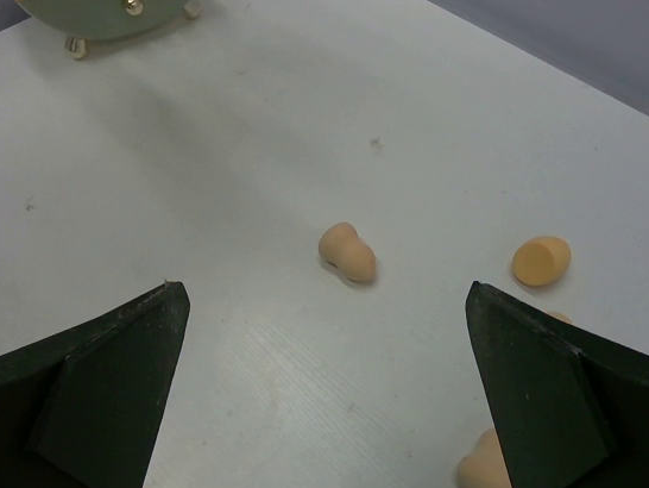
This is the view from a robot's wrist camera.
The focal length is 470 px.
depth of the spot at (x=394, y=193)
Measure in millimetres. ~467 mm
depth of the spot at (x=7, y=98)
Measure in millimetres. ~527 mm
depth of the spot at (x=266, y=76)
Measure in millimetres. ~551 mm
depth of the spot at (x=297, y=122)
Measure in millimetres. ~515 mm
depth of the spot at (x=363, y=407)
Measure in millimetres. ~364 mm
